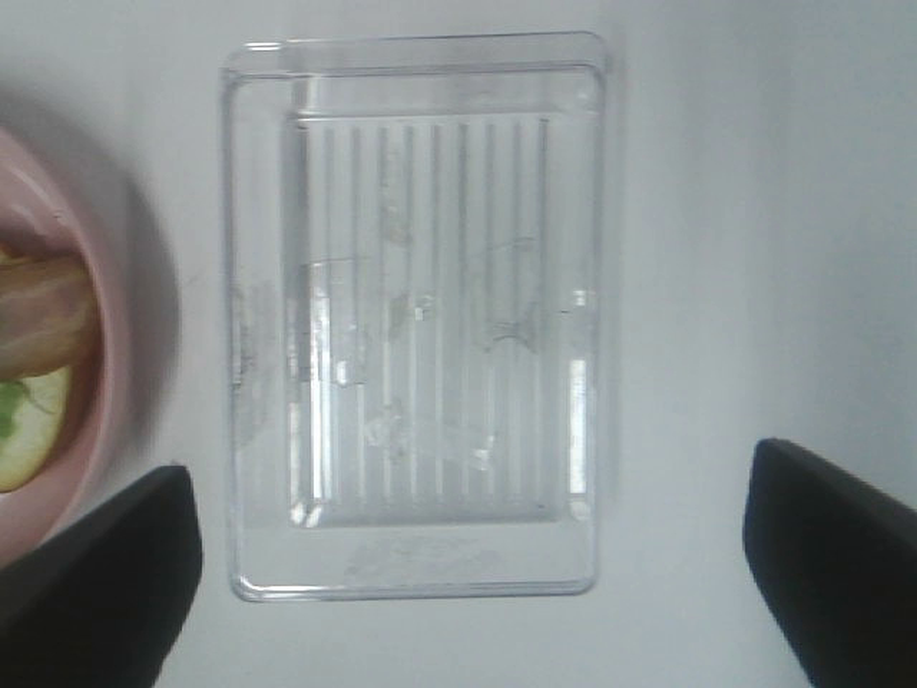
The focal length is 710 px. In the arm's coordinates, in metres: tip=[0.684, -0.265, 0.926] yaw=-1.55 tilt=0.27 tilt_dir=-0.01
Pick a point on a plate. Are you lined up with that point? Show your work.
Plate: at (43, 218)
Going straight down, the gripper lands at: (444, 352)
Offset right in the image ≈ -0.160 m
Offset up in the image ≈ 0.052 m
Image right, in the arm's axes = (cos(yaw), sin(yaw)) = (cos(-1.55), sin(-1.55)) = (0.021, -1.000)
Image up, in the arm's axes = (-sin(yaw), cos(yaw)) = (1.000, 0.021)
Move = offset right · image right + offset up · image up = -0.160 · (0.021, -1.000) + 0.052 · (1.000, 0.021) = (0.049, 0.161) m
Target = tip + move = (0.684, -0.265) + (0.049, 0.161) = (0.733, -0.104) m
Length of the move = √(0.049² + 0.161²) = 0.168 m
Lined up (within 0.02 m)? 0.168 ≥ 0.02, so no
